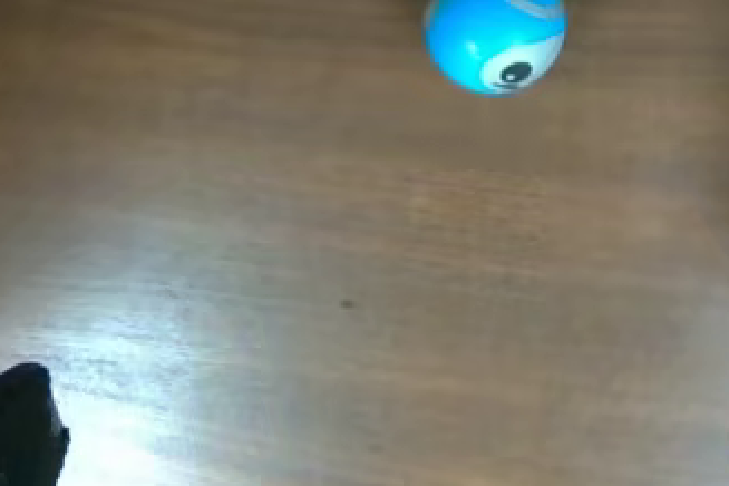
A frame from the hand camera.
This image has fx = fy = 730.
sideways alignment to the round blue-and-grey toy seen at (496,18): right 0.036 m
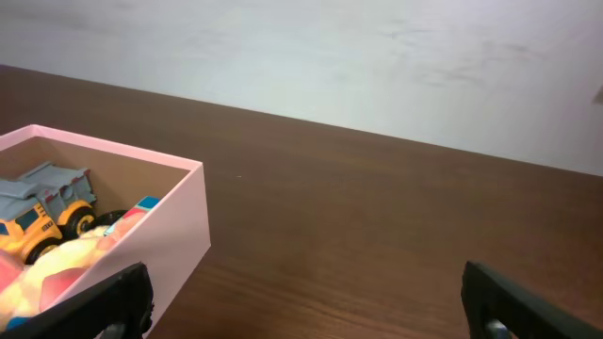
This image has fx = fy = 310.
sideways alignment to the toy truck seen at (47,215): left 0.225 m
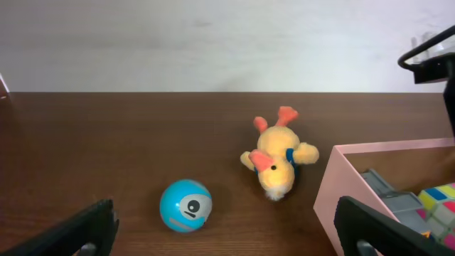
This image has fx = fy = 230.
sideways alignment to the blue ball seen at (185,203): left 0.044 m
